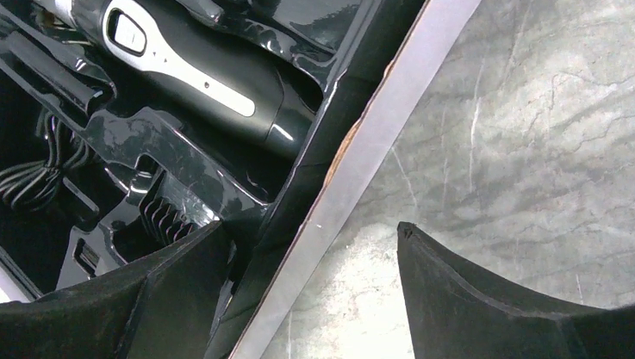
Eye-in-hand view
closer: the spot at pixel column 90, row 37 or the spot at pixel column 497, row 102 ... spot at pixel column 497, row 102
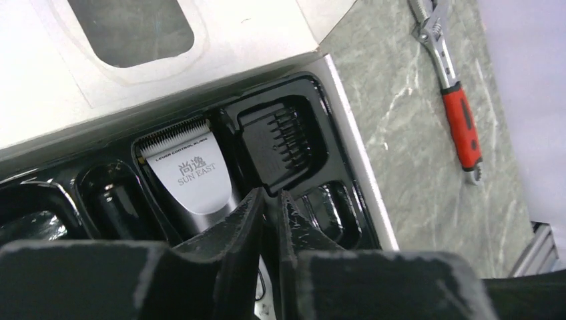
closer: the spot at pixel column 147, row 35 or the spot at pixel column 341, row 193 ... spot at pixel column 147, row 35
